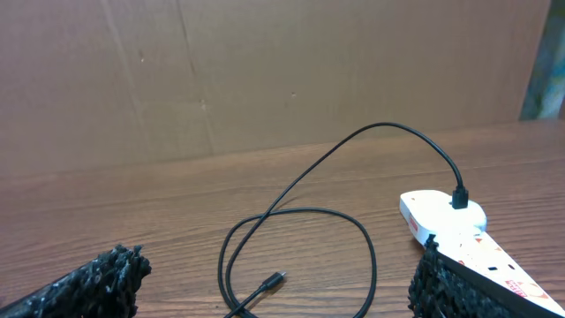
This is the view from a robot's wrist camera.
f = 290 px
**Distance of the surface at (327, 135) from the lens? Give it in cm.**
63.0 cm

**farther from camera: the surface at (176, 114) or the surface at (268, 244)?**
the surface at (176, 114)

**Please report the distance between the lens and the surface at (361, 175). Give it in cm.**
48.8 cm

